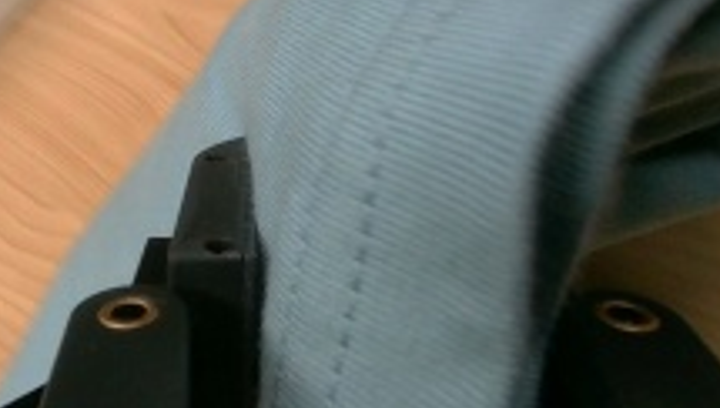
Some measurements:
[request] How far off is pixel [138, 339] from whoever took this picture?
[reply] Roughly 2.7 inches from the viewpoint.
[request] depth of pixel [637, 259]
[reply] Maybe 7.2 inches.
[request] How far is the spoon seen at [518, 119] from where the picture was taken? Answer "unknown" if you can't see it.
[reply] unknown
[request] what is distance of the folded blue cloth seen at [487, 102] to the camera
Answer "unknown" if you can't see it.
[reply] Close to 2.4 inches.
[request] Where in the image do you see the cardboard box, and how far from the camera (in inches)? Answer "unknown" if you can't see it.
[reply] unknown
